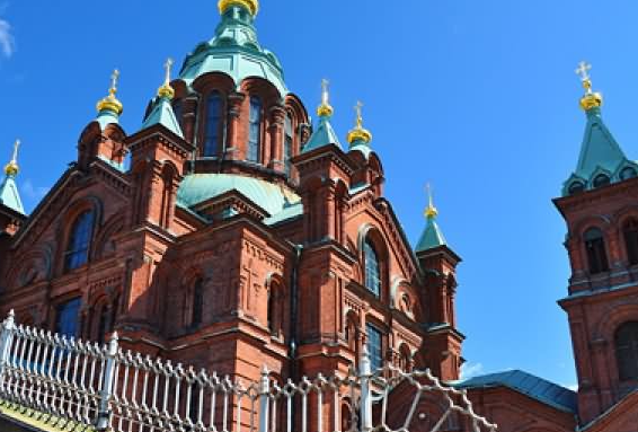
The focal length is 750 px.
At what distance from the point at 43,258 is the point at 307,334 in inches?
469

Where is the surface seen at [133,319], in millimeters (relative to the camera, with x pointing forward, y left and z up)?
(22996, 5735, -3206)

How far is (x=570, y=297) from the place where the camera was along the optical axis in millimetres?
26305

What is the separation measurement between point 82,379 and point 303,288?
52.5ft

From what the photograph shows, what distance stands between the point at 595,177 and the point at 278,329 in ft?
43.7

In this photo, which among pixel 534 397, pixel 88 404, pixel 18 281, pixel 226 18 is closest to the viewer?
pixel 88 404

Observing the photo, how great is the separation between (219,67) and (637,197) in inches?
810

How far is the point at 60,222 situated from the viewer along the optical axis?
29648 millimetres

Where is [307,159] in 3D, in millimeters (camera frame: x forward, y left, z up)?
(27080, 432, 2036)

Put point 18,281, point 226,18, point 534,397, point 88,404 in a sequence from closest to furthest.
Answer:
1. point 88,404
2. point 534,397
3. point 18,281
4. point 226,18

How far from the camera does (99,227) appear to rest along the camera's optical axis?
91.5 ft

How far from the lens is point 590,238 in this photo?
90.4ft

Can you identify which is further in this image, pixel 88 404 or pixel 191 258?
pixel 191 258

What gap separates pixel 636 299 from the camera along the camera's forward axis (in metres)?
25.2

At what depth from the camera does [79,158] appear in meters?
31.2

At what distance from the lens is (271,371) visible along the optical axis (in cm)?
2285

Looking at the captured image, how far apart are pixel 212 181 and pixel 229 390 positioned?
2383cm

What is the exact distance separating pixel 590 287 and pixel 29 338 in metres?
21.1

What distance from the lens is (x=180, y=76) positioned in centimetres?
3925

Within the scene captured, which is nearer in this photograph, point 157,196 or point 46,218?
point 157,196

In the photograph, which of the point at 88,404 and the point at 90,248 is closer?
the point at 88,404

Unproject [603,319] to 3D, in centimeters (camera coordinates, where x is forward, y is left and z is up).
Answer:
(2554, -962, -351)

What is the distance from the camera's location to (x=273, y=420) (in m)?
9.75
